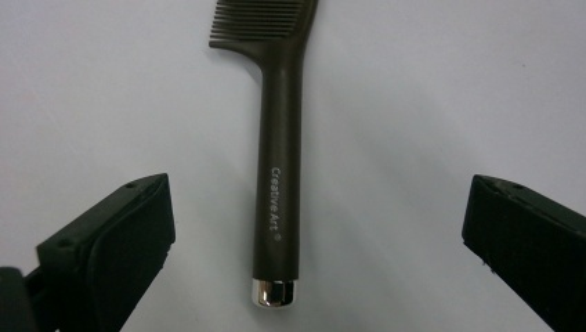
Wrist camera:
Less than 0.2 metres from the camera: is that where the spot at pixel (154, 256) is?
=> Yes
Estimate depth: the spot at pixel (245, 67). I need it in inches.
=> About 6 inches
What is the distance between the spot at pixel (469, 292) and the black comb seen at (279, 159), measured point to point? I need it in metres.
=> About 0.11 metres
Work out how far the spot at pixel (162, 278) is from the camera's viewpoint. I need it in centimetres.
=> About 13 centimetres
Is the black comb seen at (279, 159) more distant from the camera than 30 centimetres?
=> No
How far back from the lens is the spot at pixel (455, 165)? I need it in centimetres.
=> About 15 centimetres
